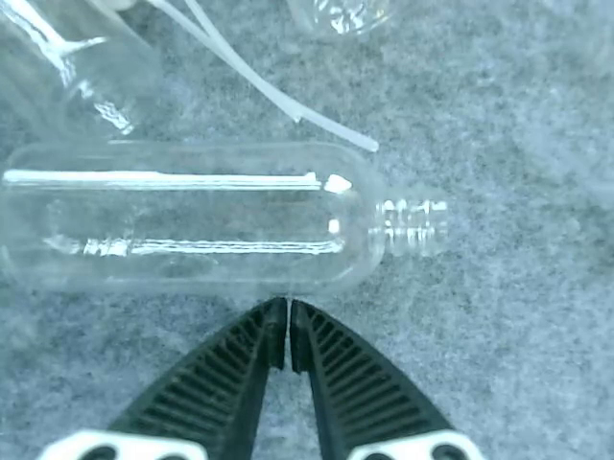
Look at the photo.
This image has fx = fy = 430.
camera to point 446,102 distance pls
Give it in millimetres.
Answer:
Its depth is about 142 mm.
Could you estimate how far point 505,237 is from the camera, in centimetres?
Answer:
I'd say 13.5 cm.
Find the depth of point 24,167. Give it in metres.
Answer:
That's 0.144 m.
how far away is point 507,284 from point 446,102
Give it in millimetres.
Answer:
~61 mm
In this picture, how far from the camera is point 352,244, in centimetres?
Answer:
13.6 cm, roughly.
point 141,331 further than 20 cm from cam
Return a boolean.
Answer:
false
